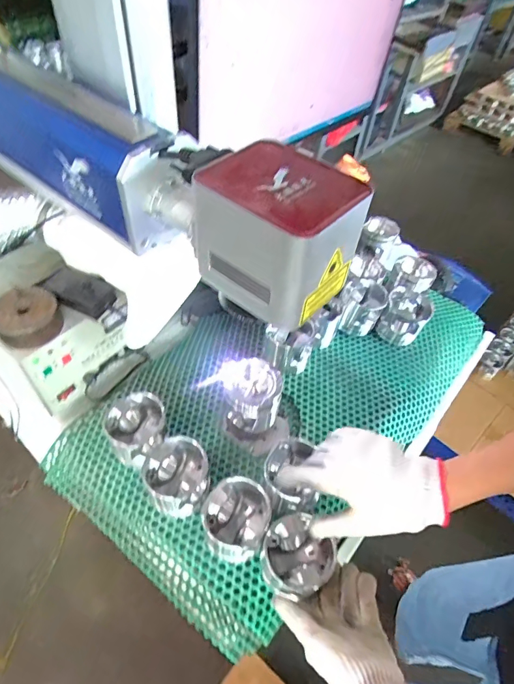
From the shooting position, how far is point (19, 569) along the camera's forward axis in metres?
1.124

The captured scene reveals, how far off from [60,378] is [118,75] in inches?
15.79

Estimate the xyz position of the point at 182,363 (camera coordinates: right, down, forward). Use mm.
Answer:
(-124, 36, 705)

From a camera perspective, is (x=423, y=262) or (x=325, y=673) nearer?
(x=325, y=673)

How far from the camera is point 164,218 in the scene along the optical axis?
0.425 metres

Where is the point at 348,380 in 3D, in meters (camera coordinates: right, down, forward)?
(0.152, 0.064, 0.696)

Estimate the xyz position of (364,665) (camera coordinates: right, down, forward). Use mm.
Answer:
(97, 292, 379)

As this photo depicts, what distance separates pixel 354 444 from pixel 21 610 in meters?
1.121

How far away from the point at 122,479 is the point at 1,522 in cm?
90.1

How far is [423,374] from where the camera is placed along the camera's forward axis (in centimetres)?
73.4

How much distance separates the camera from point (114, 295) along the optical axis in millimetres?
605

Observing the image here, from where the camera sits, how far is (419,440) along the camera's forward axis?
0.694 meters

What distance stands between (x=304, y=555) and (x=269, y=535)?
58mm

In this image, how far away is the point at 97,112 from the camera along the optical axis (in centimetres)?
44.9

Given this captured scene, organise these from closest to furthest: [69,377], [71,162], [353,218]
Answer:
[353,218] → [71,162] → [69,377]

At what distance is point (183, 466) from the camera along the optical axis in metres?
0.547

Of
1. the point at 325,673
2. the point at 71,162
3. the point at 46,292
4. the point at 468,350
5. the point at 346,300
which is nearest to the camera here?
the point at 325,673

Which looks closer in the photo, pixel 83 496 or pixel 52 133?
pixel 52 133

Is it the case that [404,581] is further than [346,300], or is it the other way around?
[404,581]

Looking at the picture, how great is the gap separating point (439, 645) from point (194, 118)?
92.7 cm

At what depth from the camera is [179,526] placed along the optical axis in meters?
0.531

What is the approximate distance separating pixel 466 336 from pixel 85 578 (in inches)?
43.96

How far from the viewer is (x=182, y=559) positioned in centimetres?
50.8
